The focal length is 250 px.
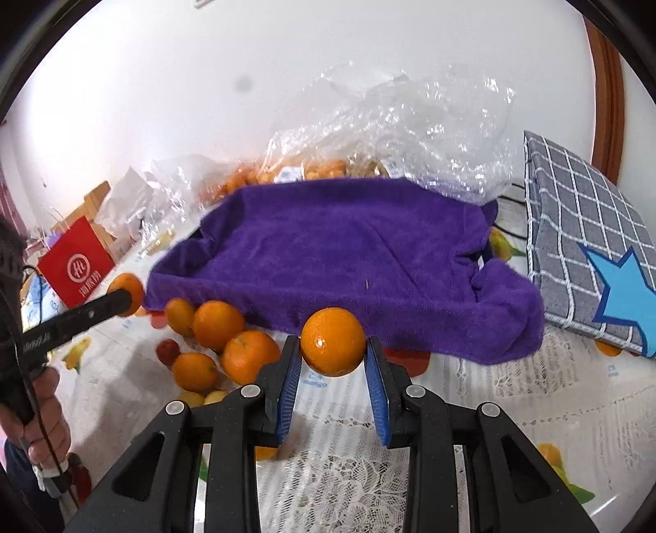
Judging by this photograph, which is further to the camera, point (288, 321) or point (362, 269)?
point (362, 269)

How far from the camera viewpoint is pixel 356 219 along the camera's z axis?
0.940ft

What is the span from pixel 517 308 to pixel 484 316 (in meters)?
0.024

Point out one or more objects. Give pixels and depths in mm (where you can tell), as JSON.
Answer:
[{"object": "blue star", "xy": [586, 246]}, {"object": "fruit-print lace cloth", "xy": [533, 390]}, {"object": "small red fruit", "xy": [167, 351], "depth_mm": 178}, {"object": "red paper bag", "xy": [76, 267]}]

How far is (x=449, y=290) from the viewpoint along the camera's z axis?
18.9 cm

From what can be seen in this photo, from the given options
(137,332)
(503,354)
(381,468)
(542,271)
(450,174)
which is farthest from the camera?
(450,174)

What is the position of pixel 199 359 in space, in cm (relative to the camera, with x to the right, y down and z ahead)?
(-9.4, 5.7, 15.4)

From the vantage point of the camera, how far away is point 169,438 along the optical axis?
0.048 m

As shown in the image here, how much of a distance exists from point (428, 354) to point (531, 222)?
0.195m

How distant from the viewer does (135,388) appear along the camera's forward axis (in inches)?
6.31

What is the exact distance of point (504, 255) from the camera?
0.721 ft

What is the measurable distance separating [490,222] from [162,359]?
0.370 meters

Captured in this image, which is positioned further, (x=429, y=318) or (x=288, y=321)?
(x=288, y=321)

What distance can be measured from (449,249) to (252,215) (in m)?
0.267

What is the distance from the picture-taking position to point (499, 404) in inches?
4.69

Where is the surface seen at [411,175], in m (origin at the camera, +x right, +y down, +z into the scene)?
(0.097, -0.129, 0.285)

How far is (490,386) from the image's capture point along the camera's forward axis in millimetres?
131

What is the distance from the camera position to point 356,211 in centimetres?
30.4
